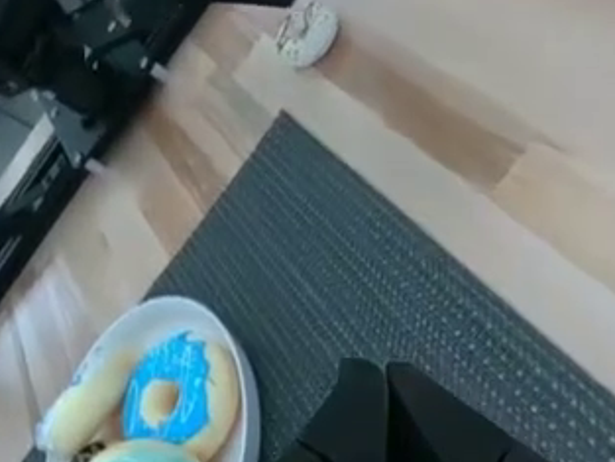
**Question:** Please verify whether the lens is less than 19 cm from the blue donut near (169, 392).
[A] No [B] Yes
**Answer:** [A] No

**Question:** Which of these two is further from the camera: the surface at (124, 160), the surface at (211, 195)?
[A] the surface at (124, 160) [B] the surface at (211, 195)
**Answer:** [A] the surface at (124, 160)

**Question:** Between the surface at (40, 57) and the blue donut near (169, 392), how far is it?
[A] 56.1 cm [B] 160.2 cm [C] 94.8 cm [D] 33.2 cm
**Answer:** [D] 33.2 cm

